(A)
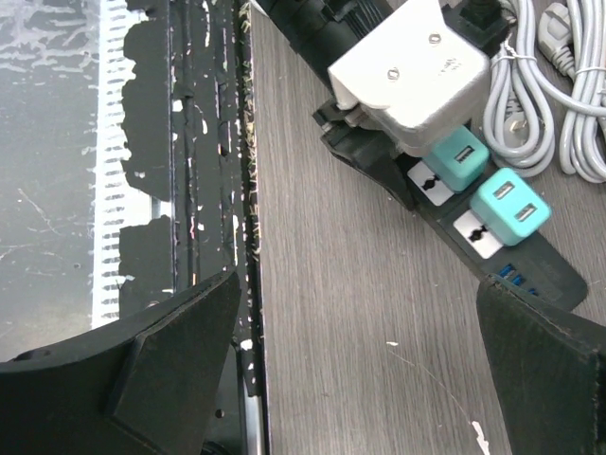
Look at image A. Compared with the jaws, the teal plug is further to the right in the image.
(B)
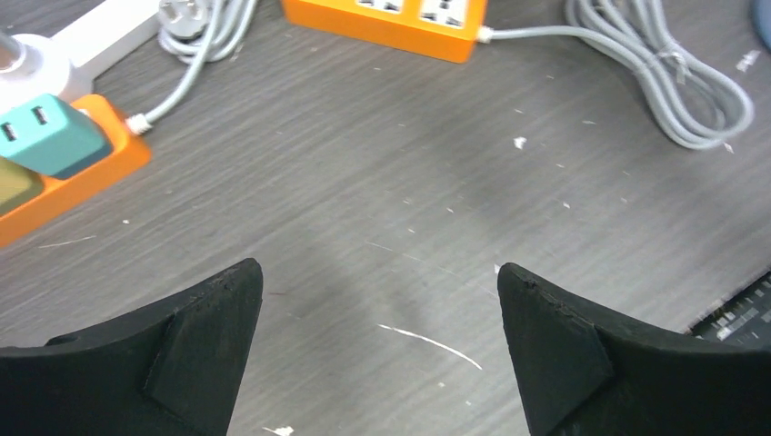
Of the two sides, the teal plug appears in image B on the left.
